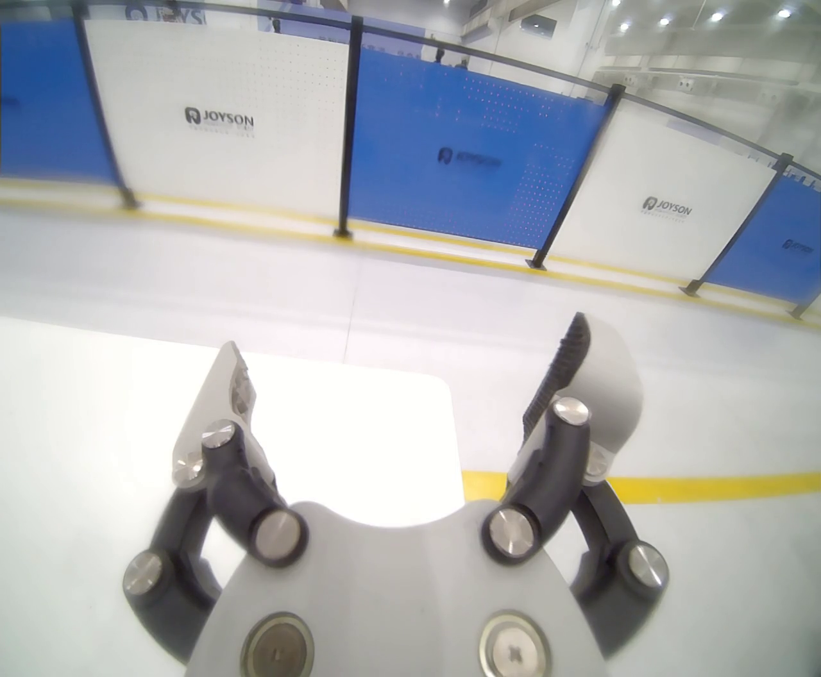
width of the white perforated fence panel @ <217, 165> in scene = 1.01 m.
